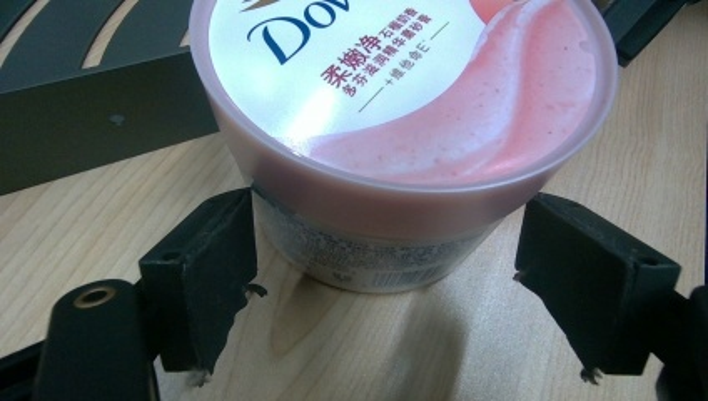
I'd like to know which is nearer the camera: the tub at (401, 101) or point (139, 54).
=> the tub at (401, 101)
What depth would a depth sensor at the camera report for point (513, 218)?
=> about 141mm
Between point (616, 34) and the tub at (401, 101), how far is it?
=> about 72mm
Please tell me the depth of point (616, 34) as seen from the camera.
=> about 100mm
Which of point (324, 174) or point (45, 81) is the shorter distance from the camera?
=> point (324, 174)
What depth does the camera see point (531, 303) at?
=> about 125mm
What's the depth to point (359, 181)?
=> about 67mm
